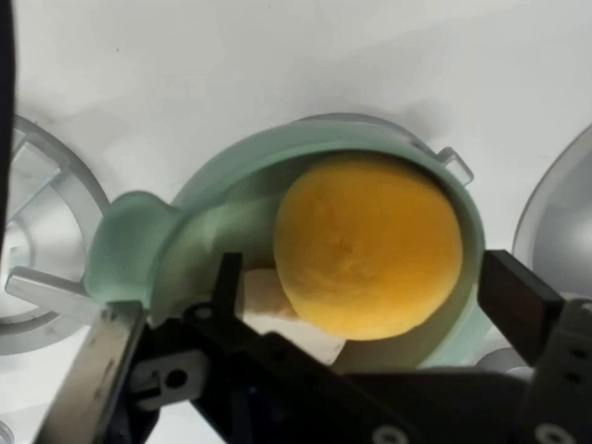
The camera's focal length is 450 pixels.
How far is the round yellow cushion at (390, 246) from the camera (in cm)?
14.2
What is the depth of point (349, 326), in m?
0.139
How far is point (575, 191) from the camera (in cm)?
23.8
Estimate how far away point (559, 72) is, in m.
0.205
